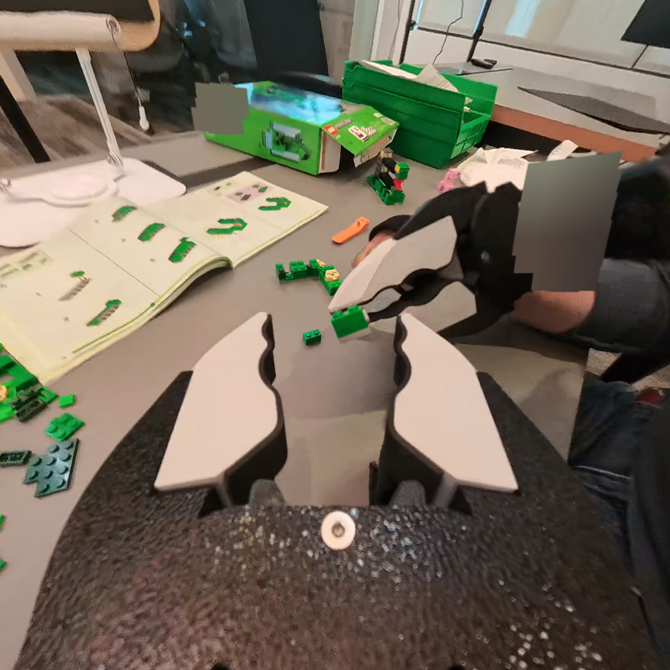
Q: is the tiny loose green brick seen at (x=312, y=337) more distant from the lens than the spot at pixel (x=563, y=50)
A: no
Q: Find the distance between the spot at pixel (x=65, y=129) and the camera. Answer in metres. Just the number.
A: 2.175
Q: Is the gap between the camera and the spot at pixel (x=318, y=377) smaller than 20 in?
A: yes
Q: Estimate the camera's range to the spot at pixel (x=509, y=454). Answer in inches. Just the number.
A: 2.6
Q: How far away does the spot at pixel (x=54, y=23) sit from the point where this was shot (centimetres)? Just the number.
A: 27.4
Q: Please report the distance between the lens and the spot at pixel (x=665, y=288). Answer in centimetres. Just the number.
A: 25.3
